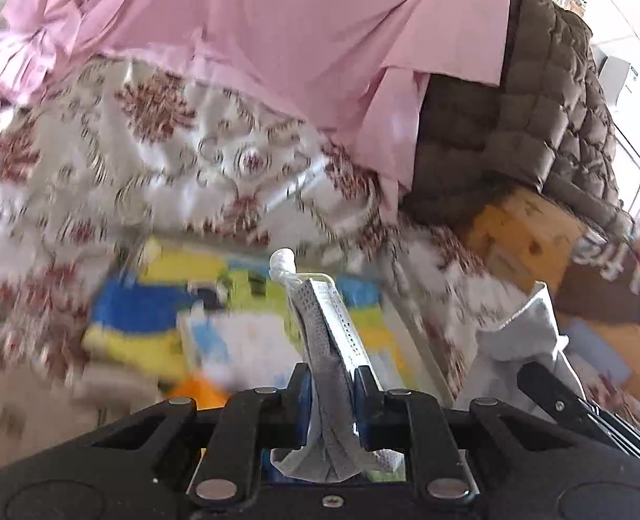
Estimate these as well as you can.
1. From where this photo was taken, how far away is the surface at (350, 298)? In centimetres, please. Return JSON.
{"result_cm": 55.7}
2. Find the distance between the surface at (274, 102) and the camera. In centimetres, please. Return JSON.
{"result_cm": 75.6}
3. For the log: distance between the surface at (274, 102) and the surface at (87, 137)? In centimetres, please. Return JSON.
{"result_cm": 38.9}
